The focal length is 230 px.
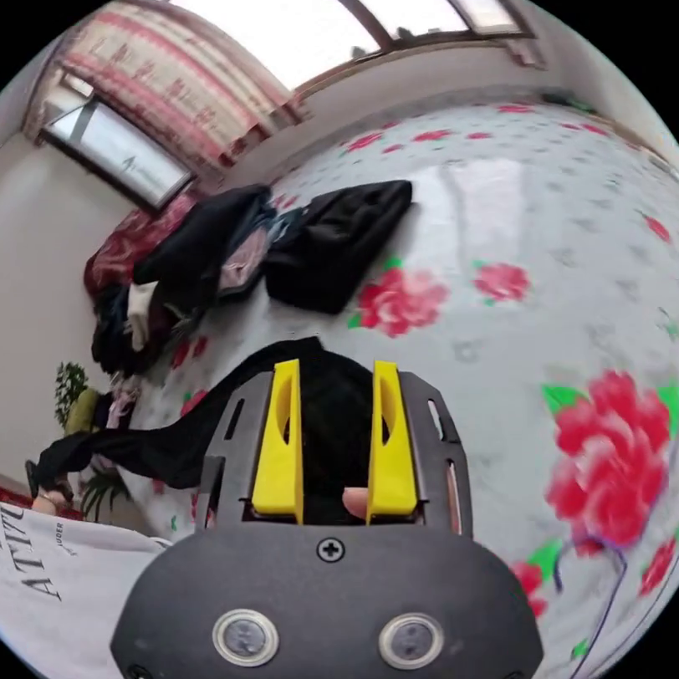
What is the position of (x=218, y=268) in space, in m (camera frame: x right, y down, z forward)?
(-0.266, -0.166, 0.474)

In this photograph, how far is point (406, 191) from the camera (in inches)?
16.75

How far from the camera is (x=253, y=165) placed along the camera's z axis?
1272 millimetres

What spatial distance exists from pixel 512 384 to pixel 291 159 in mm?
1618

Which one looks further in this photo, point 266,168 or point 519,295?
point 266,168

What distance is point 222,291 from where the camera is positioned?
510 millimetres

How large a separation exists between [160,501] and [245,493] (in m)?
0.643

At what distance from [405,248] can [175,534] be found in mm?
748

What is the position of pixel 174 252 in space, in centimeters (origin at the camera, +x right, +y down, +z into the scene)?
(-34.5, -19.7, 40.9)

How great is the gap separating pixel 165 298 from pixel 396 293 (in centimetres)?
58.3

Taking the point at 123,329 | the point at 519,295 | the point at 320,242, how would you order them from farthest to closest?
the point at 123,329, the point at 320,242, the point at 519,295

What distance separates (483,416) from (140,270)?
712 millimetres

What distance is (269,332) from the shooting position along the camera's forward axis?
46.5cm

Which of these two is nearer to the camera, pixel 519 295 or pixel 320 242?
pixel 519 295

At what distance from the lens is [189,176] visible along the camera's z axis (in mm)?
1399

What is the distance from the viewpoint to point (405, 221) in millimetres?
438

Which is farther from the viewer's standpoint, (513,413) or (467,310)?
(467,310)

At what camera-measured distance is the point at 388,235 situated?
1.347ft

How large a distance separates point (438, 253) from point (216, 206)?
49.7cm

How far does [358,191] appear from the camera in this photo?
44.9cm

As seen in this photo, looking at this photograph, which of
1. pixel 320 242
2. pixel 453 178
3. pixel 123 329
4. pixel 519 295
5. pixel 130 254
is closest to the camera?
pixel 519 295

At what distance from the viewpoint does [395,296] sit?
0.354m

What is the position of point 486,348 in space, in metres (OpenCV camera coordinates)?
(0.174, 0.006, 0.249)
